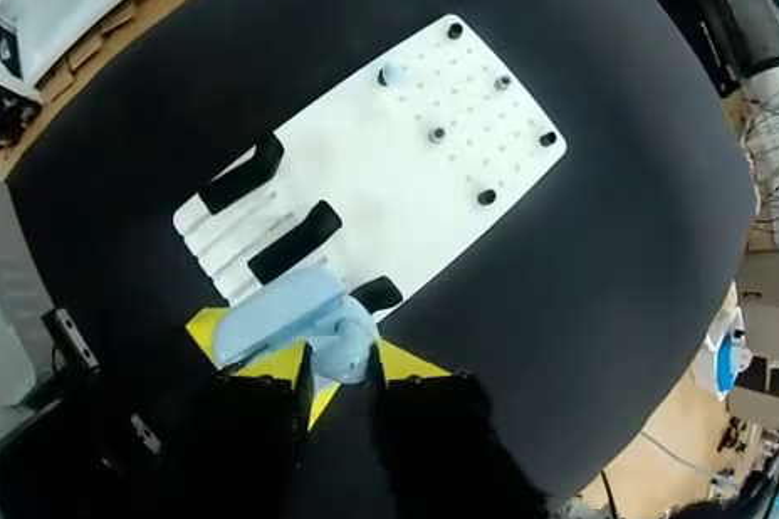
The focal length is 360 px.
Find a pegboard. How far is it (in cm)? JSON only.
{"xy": [433, 126], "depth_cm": 26.4}
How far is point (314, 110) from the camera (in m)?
0.262
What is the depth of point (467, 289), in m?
0.256
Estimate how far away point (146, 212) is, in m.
0.255
